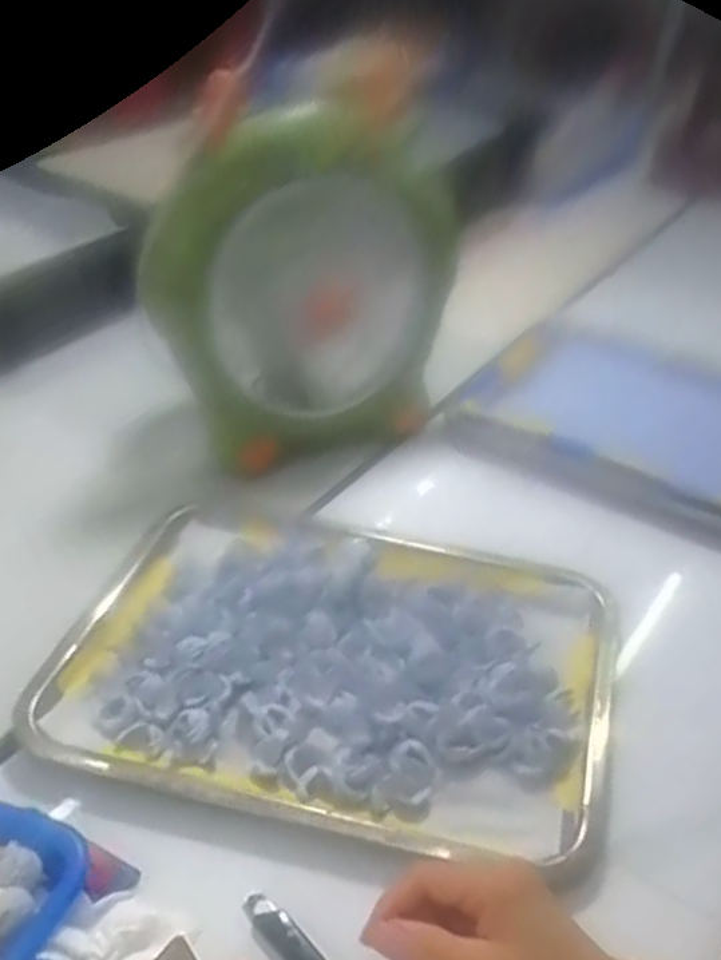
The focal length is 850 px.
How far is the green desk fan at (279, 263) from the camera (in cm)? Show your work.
Endpoints: (300, 100), (297, 455)
Actual span ≈ 28.5 cm
Span in pixels = √((300 - 297)² + (455 - 100)²) = 355 px
Distance = focal length × actual span / span in pixels = 850 × 28.5 / 355 = 68.2 cm
